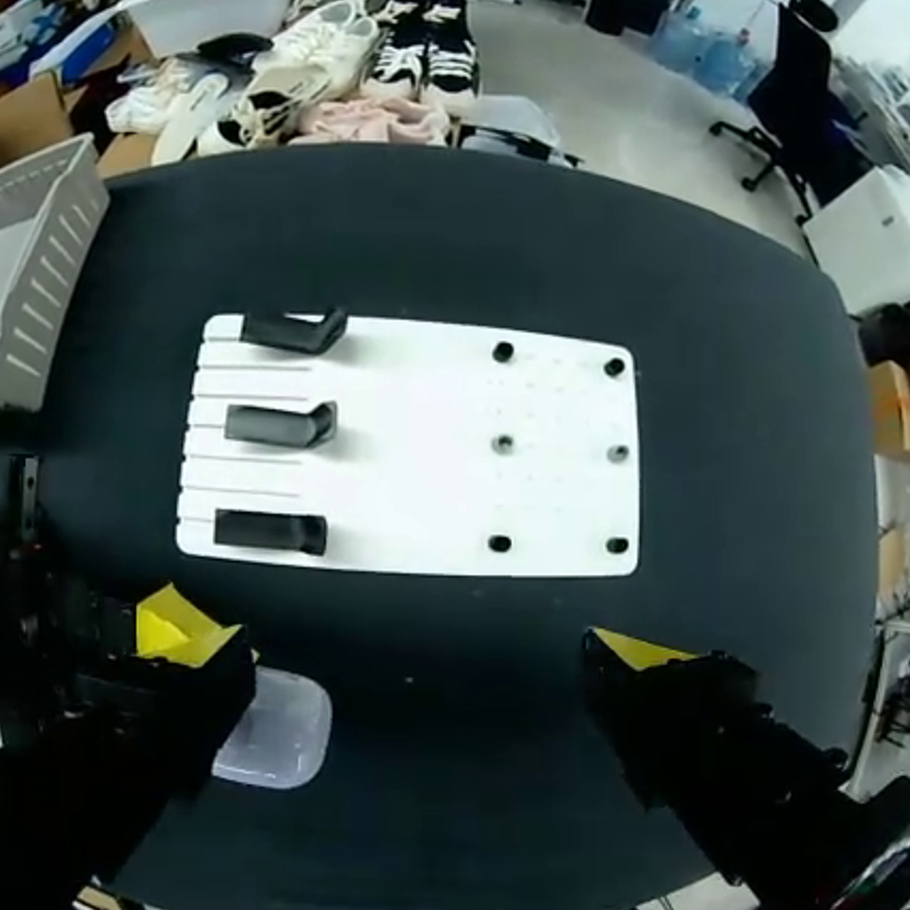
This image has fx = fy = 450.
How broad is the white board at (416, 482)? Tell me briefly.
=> About 15.7 cm.
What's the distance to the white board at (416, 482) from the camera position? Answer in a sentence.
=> It's 26.8 cm away.
